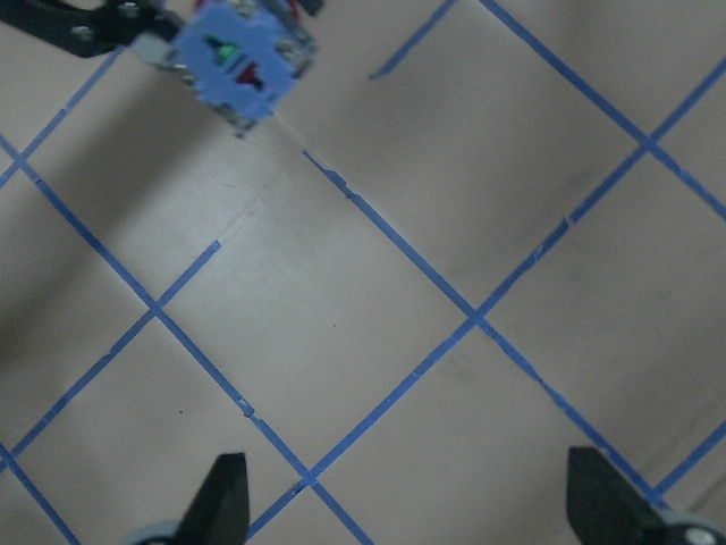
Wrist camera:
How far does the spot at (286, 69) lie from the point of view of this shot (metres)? The camera is 0.154 metres from the spot at (286, 69).
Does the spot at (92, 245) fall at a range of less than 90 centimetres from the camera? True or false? True.
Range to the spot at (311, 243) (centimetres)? Depth: 55.7 centimetres.
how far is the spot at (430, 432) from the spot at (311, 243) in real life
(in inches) I get 9.1 inches.
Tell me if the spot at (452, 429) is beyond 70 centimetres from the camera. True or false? False.
